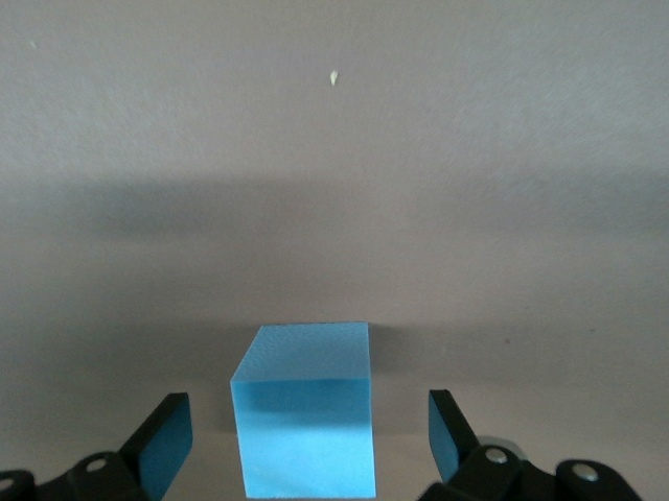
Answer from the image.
Q1. How far are the tips of the gripper jaws from the sky-blue block located at (305, 413), in metres? Return JSON.
A1. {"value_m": 0.007}

